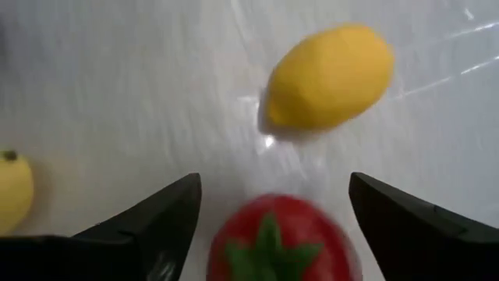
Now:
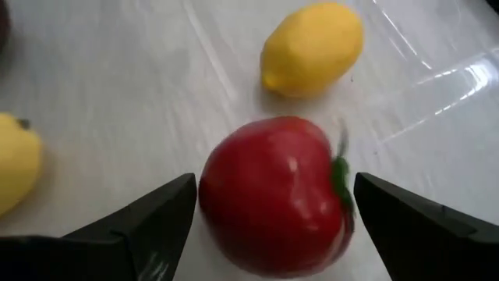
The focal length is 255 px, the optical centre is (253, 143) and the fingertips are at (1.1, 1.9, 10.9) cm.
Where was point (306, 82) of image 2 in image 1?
[316, 123]
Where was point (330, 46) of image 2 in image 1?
[347, 94]
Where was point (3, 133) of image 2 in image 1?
out of view
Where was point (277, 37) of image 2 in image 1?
[288, 69]
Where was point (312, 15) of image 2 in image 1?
[331, 49]
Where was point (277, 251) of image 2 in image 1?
out of view
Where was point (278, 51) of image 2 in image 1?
[286, 88]
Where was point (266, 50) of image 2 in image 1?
[274, 79]
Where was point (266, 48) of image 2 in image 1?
[274, 76]
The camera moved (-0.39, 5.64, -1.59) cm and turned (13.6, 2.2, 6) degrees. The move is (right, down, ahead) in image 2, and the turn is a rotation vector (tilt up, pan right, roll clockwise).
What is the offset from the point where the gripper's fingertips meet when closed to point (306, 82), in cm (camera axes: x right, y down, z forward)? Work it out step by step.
Same point in image 1: (316, 123)
Lens distortion: small
With the camera's turn undone = (316, 123) rotated by (-13.6, -2.2, -6) degrees = (307, 178)
Parallax in y = 178 - 82 = 96 px
Pixels from centre = 178 - 143 = 35 px
Depth = (focal length * move down - pixels from centre * move ahead) / parallax = (255 * 5.64 - 35 * (-1.59)) / 96 = (1438.2 - (-55.65)) / 96 = 1493.85 / 96 = 15.6 cm
Right of the camera = (x - centre x) * depth / focal length = (306 - 253) * 15.6 / 255 = 3.2 cm
Down from the camera = (y - centre y) * depth / focal length = (82 - 143) * 15.6 / 255 = -3.7 cm
From the fingertips = (right, down, depth) - fingertips = (3.2, -3.7, 15.6) - (1.1, 1.9, 10.9) = (2.1, -5.6, 4.7) cm
Would closing now pinch that exact spot? no
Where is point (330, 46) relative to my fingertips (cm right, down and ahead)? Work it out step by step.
Same point in image 1: (347, 94)
Lens distortion: small
With the camera's turn undone = (347, 94) rotated by (-13.6, -2.2, -6) degrees = (332, 147)
Parallax in y = 147 - 46 = 101 px
Pixels from centre = 147 - 143 = 4 px
Depth = (focal length * move down - pixels from centre * move ahead) / parallax = (255 * 5.64 - 4 * (-1.59)) / 101 = (1438.2 - (-6.36)) / 101 = 1444.56 / 101 = 14.3 cm
Right of the camera = (x - centre x) * depth / focal length = (330 - 253) * 14.3 / 255 = 4.3 cm
Down from the camera = (y - centre y) * depth / focal length = (46 - 143) * 14.3 / 255 = -5.4 cm
From the fingertips = (right, down, depth) - fingertips = (4.3, -5.4, 14.3) - (1.1, 1.9, 10.9) = (3.2, -7.3, 3.4) cm
Would closing now pinch that exact spot? no
